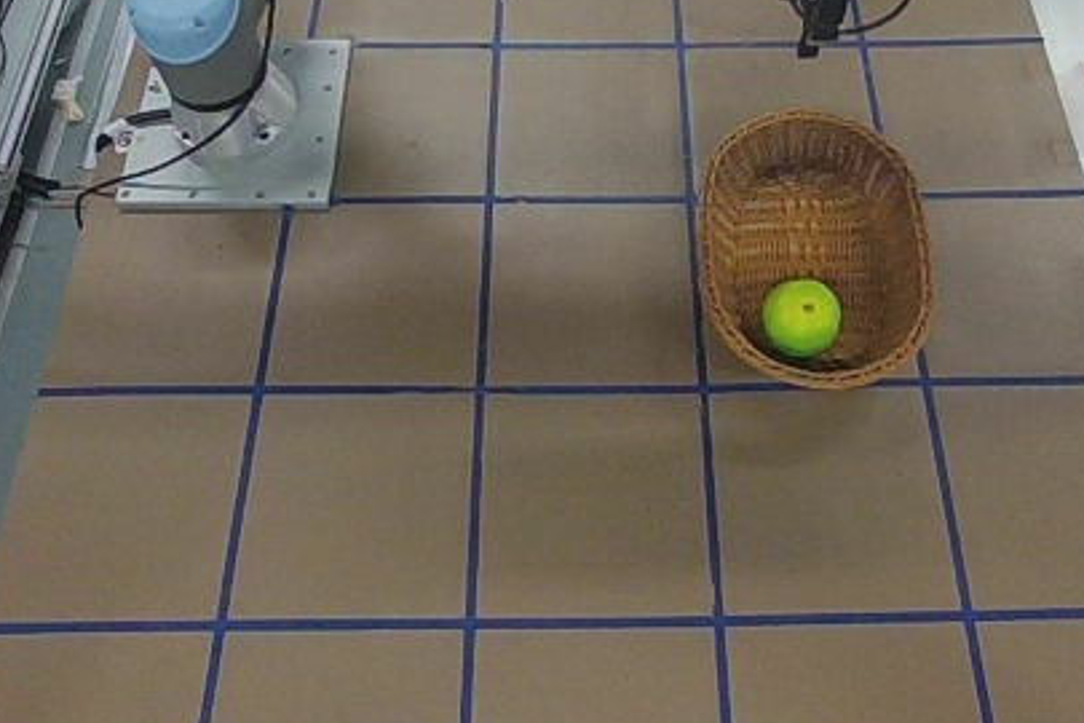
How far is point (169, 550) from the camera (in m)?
0.980
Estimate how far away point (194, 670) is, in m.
0.926
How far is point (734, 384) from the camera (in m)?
1.061
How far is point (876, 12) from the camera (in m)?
1.320
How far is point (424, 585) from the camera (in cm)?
96.1
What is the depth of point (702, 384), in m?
1.062
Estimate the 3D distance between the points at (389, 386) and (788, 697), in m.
0.502
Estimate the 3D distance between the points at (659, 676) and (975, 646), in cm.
29.9
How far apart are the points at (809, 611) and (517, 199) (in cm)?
55.5
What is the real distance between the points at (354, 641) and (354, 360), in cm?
29.1
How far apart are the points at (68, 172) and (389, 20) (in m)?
1.203
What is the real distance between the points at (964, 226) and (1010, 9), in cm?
36.1
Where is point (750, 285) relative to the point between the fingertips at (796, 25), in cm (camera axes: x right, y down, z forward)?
-4.4, 28.3, 3.2
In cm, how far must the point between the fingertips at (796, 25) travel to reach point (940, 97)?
29.2
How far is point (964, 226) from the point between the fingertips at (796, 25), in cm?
31.7
